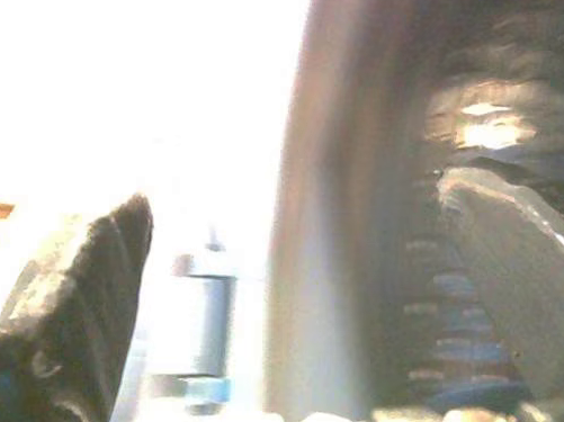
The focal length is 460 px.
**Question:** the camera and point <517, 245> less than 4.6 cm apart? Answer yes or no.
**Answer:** no

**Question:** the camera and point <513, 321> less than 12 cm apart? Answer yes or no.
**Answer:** yes

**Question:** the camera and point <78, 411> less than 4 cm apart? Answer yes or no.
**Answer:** no

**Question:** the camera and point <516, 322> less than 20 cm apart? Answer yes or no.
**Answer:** yes

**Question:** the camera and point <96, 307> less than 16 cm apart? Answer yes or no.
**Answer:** yes

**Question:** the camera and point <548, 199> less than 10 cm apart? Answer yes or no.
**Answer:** yes

